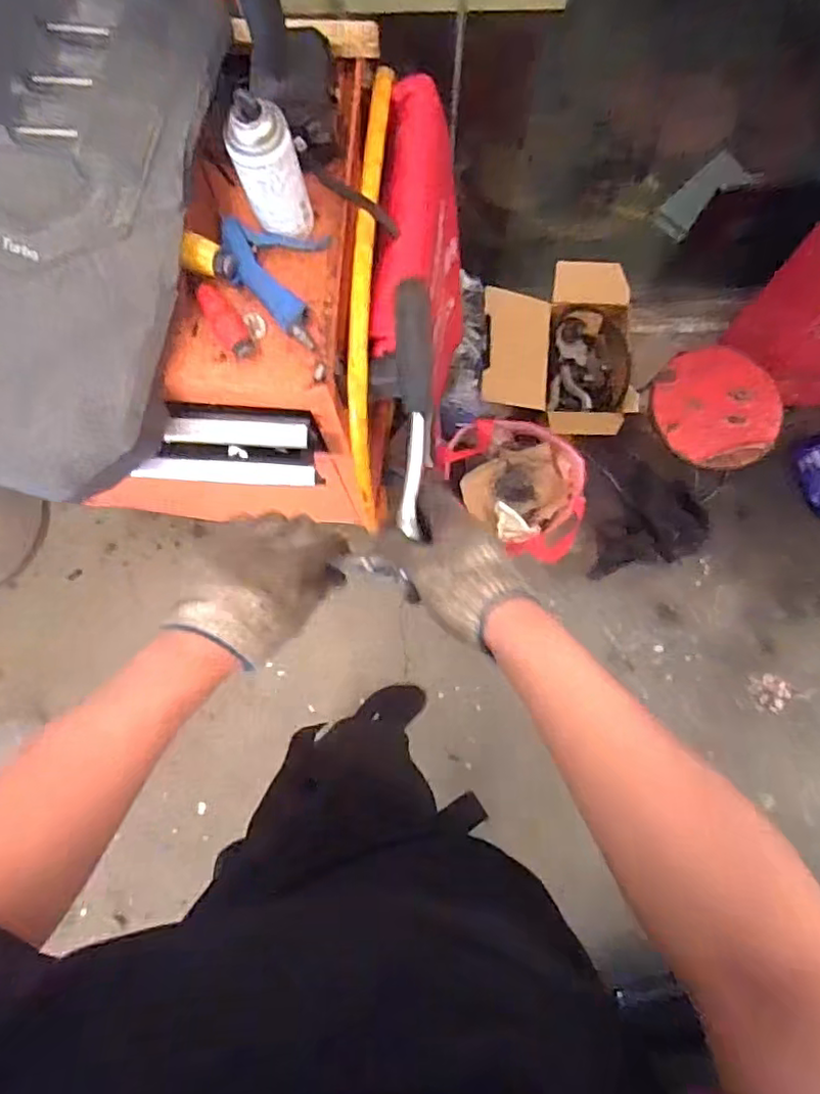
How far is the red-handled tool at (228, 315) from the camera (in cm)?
66.6
